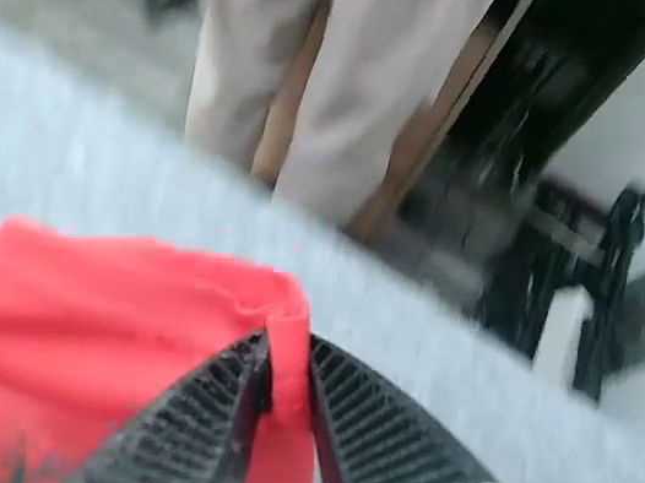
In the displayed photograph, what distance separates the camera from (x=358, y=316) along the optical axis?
374 millimetres

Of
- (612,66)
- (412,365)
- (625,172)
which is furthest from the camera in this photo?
(625,172)

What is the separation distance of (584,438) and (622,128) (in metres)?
1.148

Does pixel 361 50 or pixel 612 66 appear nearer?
pixel 361 50

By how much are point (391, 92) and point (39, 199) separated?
46.6 centimetres

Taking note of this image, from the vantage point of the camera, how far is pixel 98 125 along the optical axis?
1.322 ft

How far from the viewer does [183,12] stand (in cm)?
157.0

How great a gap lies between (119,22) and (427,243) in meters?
0.990

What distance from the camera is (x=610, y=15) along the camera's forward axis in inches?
43.21

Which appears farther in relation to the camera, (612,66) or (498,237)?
(498,237)

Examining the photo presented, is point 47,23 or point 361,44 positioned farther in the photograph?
point 47,23

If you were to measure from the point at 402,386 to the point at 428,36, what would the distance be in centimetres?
44.6

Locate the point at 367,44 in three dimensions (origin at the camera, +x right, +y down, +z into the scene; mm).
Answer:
(53, -231, 657)

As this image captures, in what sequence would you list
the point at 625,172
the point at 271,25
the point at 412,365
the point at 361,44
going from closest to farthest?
the point at 412,365, the point at 361,44, the point at 271,25, the point at 625,172

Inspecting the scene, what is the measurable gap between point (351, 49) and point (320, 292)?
39.1cm

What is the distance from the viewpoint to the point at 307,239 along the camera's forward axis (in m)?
0.397

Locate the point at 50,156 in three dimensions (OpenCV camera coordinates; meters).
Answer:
(-0.183, -0.057, 0.379)

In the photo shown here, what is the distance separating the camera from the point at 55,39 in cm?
139.1

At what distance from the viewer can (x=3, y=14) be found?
1.392m

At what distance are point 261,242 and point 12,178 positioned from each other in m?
0.164

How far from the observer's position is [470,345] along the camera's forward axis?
38.6 cm

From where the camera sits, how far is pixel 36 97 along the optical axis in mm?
401

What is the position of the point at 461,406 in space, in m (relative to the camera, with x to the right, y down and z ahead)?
(0.090, 0.107, 0.360)
